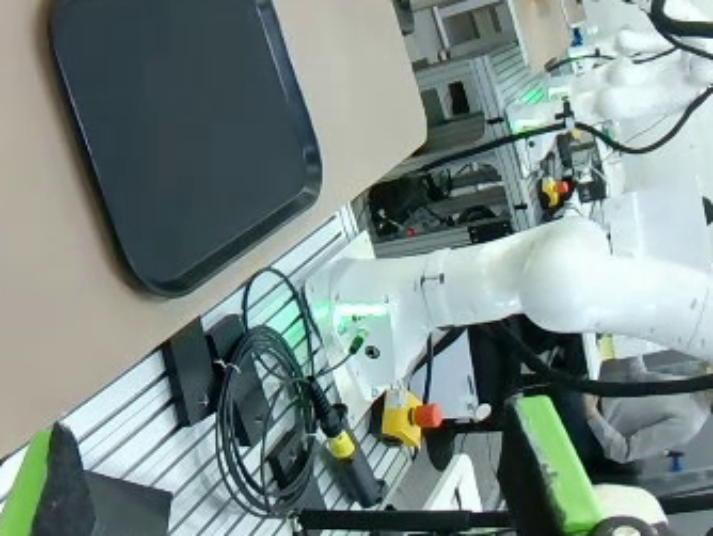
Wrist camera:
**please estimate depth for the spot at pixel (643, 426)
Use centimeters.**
I'd estimate 293.3 centimeters.

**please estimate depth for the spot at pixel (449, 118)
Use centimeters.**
I'd estimate 275.2 centimeters.

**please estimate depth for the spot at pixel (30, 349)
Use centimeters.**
I'd estimate 46.8 centimeters.

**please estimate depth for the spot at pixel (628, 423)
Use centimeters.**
I'd estimate 295.1 centimeters.

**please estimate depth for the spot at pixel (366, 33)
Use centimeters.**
I'd estimate 104.6 centimeters.

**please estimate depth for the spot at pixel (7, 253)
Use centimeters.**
I'd estimate 46.0 centimeters.

